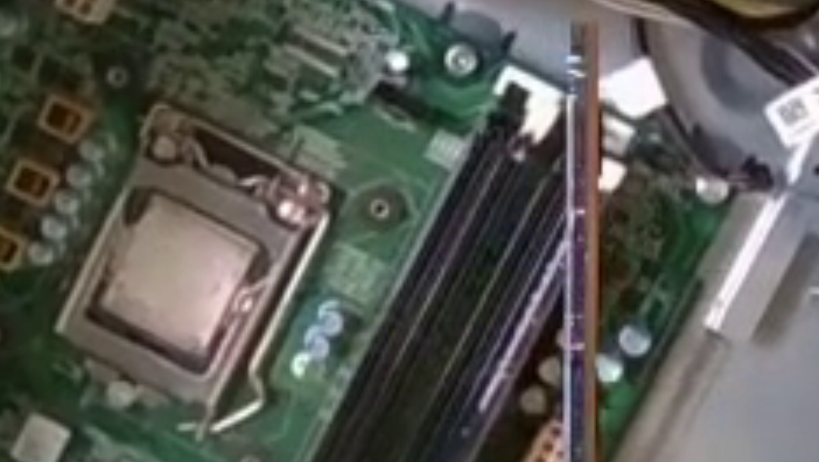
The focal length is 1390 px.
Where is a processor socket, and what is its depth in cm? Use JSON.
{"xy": [204, 243], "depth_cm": 35.1}
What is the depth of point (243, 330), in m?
0.352
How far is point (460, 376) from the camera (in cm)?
35.1
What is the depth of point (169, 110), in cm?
34.9
